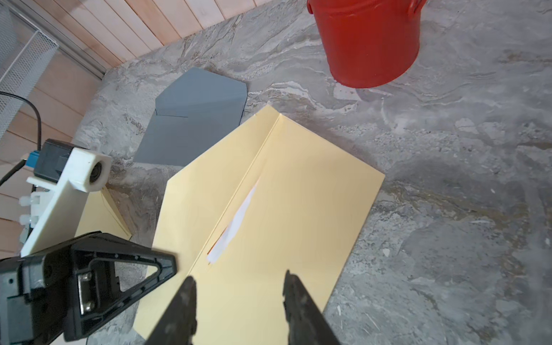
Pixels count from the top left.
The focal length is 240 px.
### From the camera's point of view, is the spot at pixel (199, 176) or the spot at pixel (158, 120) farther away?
The spot at pixel (158, 120)

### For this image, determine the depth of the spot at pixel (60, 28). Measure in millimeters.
557 mm

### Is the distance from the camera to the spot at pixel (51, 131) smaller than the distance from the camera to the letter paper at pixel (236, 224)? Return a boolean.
False

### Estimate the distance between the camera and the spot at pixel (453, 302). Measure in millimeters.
196 mm

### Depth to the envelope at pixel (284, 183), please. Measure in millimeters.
224 mm

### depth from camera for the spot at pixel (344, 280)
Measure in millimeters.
225 mm

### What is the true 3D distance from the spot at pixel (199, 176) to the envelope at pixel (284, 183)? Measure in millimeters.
77 mm

